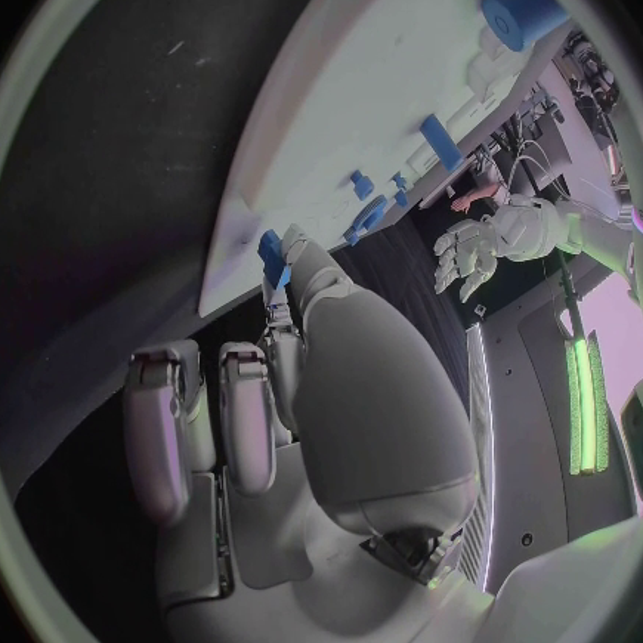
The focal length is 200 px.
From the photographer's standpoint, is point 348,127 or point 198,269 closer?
point 348,127

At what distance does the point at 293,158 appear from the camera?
2.89 inches

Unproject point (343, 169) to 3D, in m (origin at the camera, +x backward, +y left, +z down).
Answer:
(-0.110, -0.014, -0.076)

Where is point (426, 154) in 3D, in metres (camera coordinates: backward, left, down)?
(-0.196, -0.131, -0.169)

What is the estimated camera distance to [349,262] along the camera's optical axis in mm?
899

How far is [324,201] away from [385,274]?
42.25 inches

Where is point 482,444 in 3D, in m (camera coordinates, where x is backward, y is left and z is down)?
(-1.155, -1.286, 0.786)

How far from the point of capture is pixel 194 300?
0.474 feet

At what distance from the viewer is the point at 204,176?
0.069 m

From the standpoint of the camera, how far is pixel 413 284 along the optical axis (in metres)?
1.439

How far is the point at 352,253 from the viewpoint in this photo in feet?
3.125

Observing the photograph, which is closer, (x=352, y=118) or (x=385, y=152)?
(x=352, y=118)

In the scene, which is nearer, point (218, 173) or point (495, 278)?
point (218, 173)

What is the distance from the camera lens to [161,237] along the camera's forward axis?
7.4 centimetres

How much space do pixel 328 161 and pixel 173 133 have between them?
0.242 feet

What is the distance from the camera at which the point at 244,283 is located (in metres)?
0.185

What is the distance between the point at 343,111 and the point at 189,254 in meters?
0.102

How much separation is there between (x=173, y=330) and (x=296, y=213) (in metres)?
0.135

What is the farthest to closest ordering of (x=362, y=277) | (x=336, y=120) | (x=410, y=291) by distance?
(x=410, y=291) → (x=362, y=277) → (x=336, y=120)

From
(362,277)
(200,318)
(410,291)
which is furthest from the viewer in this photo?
(410,291)

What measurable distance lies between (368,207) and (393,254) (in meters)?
1.236

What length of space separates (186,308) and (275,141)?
0.131 metres

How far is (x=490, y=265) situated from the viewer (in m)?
0.306
